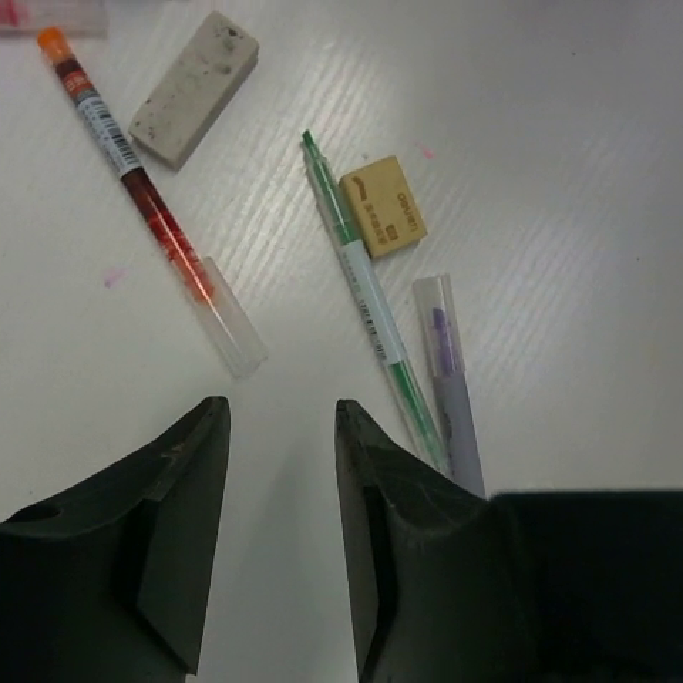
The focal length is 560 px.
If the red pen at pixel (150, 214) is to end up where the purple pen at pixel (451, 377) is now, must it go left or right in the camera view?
right
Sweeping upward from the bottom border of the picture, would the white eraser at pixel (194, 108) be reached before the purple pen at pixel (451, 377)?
no
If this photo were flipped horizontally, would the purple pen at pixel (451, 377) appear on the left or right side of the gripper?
left
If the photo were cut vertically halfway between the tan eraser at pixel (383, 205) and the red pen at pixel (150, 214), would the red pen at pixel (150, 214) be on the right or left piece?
left
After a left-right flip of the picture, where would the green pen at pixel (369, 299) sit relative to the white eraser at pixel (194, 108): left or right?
left
